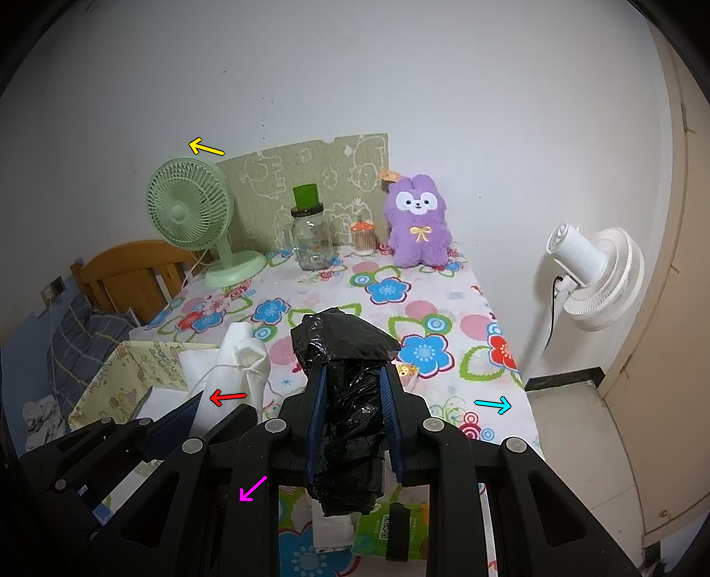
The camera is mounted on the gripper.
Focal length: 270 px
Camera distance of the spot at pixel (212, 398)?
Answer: Estimated at 12.7 centimeters.
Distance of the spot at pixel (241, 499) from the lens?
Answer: About 4.8 centimeters.
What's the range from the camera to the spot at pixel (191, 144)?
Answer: The spot at pixel (191, 144) sits about 57.2 centimeters away.
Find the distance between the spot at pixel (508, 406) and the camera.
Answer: Its depth is about 26.8 centimeters.
